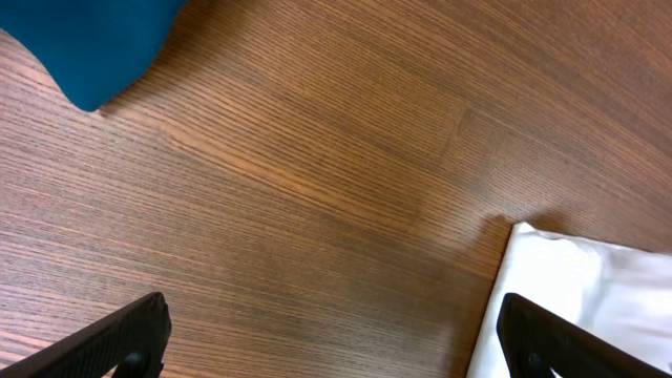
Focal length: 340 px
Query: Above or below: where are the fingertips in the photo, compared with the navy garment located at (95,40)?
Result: The fingertips appear below the navy garment located at (95,40) in the photo.
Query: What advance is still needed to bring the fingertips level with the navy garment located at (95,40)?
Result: I'd say 0.077 metres.
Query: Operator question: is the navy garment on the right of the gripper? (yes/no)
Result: no
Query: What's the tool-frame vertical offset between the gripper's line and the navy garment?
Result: It's 0.066 metres up.
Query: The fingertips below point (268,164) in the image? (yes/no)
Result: Yes.
